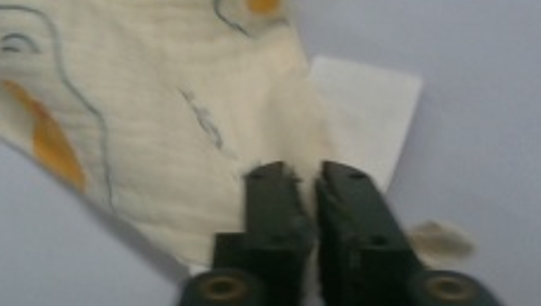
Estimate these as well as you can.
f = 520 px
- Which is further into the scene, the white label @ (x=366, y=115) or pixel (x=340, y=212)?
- I think the white label @ (x=366, y=115).
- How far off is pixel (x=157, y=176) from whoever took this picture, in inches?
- Pixel (x=157, y=176) sits about 4.9 in away.
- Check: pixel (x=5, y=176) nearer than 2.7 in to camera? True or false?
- false
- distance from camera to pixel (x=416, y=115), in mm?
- I'd estimate 147 mm.
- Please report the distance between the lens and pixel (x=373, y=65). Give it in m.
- The depth is 0.157 m.
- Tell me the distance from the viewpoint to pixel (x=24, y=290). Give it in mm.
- Roughly 140 mm from the viewpoint.
